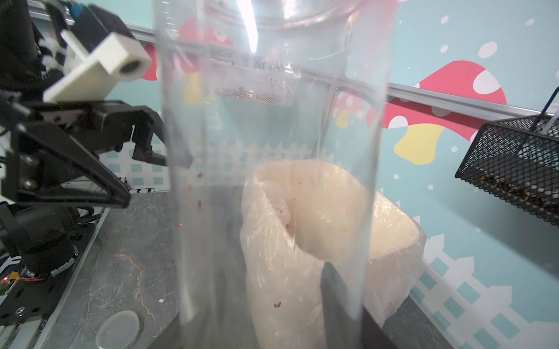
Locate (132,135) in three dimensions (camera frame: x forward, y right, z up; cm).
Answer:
(26.0, -19.0, 4.2)

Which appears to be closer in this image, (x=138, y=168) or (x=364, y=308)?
(x=364, y=308)

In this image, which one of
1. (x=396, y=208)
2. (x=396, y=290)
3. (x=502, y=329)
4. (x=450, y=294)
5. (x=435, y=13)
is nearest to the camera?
(x=396, y=290)

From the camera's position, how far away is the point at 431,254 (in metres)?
0.479

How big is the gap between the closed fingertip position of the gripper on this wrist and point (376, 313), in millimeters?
175

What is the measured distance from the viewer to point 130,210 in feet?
1.785

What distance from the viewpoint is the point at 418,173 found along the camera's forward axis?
20.05 inches

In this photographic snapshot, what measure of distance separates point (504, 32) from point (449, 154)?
22.8cm

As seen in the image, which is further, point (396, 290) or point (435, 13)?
point (435, 13)

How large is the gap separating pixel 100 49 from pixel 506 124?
44.8cm

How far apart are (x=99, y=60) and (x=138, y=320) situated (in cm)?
38.2

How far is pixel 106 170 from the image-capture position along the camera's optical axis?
160 mm

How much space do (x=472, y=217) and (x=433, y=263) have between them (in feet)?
0.457

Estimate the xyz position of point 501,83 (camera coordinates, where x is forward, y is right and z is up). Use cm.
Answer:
(37.5, 43.6, 15.4)

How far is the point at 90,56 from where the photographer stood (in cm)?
16.2

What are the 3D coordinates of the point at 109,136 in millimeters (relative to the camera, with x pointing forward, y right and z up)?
(221, -187, 34)

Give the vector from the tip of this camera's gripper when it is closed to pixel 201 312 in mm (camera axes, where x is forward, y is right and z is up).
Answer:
(227, -122, -170)

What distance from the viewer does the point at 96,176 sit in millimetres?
157

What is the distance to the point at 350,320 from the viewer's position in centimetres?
7.0

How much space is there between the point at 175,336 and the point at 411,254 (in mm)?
262

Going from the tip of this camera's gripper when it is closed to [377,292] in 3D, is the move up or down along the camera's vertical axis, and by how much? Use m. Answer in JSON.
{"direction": "down", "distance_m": 0.067}

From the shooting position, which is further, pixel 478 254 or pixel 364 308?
pixel 478 254

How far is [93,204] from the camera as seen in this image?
0.542ft

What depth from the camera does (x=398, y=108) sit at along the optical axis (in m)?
0.559

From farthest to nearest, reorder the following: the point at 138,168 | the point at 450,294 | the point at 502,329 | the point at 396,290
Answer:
1. the point at 138,168
2. the point at 450,294
3. the point at 502,329
4. the point at 396,290

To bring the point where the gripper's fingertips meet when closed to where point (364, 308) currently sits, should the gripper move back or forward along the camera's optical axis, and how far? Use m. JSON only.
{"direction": "back", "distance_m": 0.026}

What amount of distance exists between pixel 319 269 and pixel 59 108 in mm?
249
